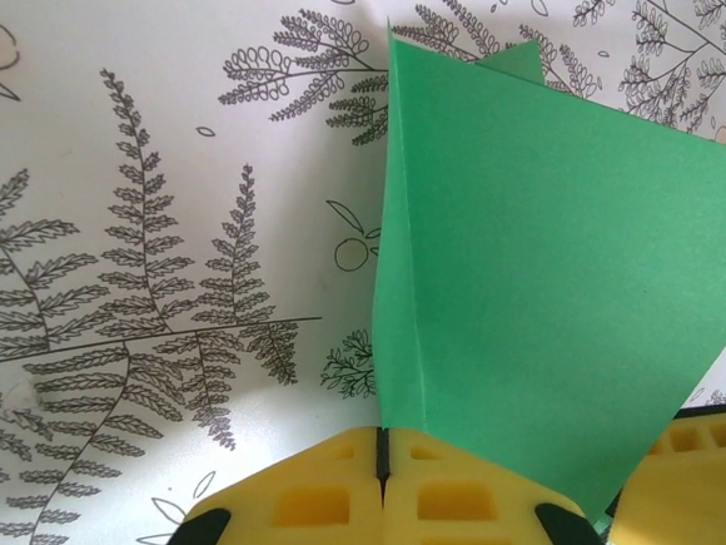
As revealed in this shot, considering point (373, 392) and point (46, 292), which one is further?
point (373, 392)

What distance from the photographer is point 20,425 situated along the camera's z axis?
0.290 feet

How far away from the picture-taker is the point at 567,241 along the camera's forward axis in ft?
0.321

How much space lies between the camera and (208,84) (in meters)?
0.091

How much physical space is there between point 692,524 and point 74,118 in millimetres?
180

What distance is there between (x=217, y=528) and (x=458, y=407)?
0.073 meters

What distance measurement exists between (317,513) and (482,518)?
2.4cm

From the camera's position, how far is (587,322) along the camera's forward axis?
102 mm

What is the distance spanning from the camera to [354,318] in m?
0.118

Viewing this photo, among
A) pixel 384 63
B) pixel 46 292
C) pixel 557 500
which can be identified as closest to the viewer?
pixel 557 500

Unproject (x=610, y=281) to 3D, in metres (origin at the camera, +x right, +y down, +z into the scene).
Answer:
(0.050, 0.002, 0.097)

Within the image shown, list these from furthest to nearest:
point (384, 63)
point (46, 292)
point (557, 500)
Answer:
point (384, 63) → point (46, 292) → point (557, 500)

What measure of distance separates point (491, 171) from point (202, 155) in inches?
2.25

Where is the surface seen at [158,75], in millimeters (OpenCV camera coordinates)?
(-36, -35, 87)

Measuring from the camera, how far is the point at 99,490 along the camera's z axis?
0.097 metres

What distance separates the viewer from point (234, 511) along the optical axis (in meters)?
0.063

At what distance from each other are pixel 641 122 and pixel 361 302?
0.226 ft

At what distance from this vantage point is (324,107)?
0.103 metres

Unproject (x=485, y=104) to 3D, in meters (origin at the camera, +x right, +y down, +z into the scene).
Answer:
(0.024, -0.033, 0.096)

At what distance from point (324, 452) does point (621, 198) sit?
0.072m

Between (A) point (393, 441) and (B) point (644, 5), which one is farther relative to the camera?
(B) point (644, 5)

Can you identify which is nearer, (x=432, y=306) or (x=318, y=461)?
(x=318, y=461)

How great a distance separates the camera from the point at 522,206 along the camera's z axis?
0.099 metres
